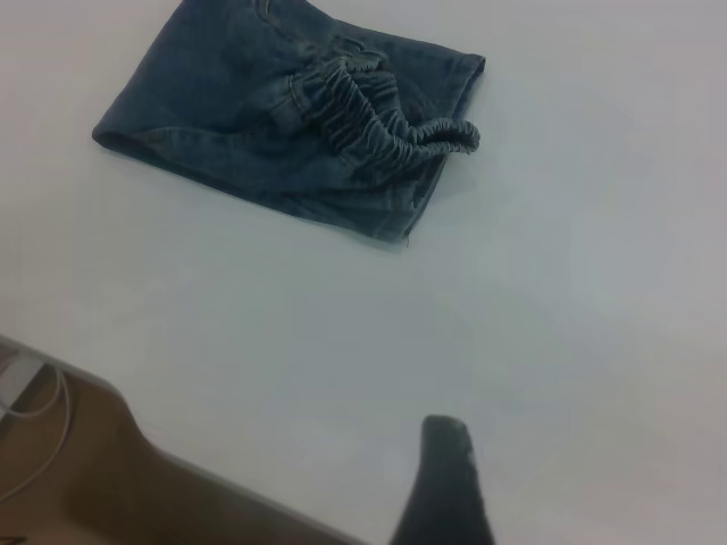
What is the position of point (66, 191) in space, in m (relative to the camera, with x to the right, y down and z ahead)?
(-0.226, -0.068, 0.540)

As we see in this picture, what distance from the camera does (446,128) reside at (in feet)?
1.614

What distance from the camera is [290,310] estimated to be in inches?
18.81

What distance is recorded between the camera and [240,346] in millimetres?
463

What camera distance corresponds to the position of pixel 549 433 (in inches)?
16.90

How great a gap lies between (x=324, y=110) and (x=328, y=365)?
182 millimetres

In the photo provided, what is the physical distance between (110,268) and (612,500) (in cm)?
36.6

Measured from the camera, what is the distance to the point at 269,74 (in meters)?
0.541

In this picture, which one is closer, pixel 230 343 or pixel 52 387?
pixel 230 343

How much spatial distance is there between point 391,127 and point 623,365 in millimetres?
221

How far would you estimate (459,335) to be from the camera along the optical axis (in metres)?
0.466

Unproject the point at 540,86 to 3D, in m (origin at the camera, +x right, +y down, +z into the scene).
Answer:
(0.157, -0.165, 0.597)

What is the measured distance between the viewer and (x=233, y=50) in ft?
1.884

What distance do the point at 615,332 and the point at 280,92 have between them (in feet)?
0.961

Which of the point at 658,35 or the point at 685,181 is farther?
the point at 658,35

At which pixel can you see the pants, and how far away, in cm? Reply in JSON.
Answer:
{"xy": [217, 114], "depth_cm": 55.1}

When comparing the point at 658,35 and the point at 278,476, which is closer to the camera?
the point at 278,476

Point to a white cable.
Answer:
(67, 414)

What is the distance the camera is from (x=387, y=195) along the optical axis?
52.7 centimetres
